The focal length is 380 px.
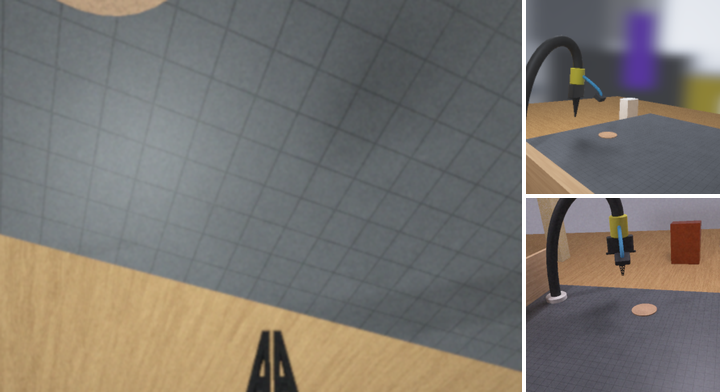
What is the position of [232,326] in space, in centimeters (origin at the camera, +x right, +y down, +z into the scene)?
(-9.3, 42.4, 120.7)

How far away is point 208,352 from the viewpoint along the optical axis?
4.191 ft

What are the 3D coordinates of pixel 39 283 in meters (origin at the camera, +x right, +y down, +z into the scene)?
(-0.643, 0.257, 1.103)

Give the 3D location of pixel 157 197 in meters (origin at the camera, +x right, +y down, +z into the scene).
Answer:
(-0.060, 0.001, 0.223)

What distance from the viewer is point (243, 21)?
175 mm

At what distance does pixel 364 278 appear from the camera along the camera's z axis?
10.15 inches

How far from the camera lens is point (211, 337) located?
4.047 ft

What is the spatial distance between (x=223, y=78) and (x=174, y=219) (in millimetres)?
90

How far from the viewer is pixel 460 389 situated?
1413mm

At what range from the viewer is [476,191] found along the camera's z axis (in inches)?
8.73

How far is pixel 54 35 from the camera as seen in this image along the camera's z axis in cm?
17.8

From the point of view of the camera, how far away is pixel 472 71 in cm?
18.6

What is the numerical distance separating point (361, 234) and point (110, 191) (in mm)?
154

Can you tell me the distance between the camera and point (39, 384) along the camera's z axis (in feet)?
4.48
